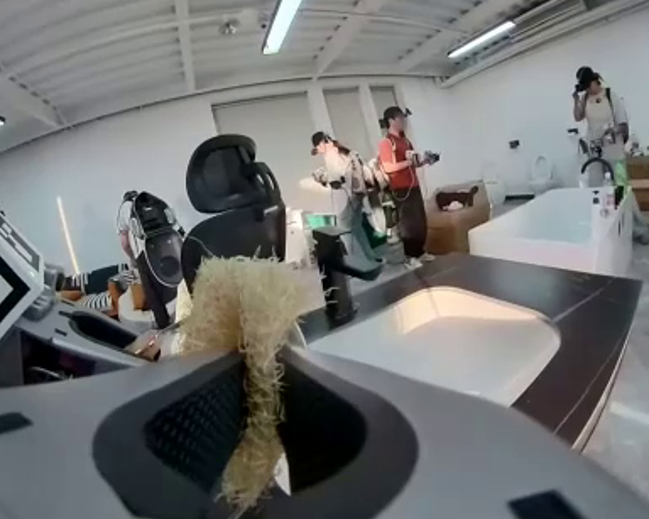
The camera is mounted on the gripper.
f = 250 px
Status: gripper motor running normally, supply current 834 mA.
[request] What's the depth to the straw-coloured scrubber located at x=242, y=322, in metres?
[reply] Roughly 0.09 meters
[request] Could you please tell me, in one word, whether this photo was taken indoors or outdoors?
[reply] Indoors
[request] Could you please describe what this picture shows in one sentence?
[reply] A straw-coloured, fibrous scrubber is held at the gripper in front of a dark countertop with a white basin, with a black office chair, a white bathtub and several people wearing gear in the white-walled room behind.
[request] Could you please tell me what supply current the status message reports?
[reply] The reported supply current is 834 mA.
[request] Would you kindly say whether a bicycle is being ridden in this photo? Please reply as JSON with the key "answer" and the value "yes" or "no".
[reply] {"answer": "no"}
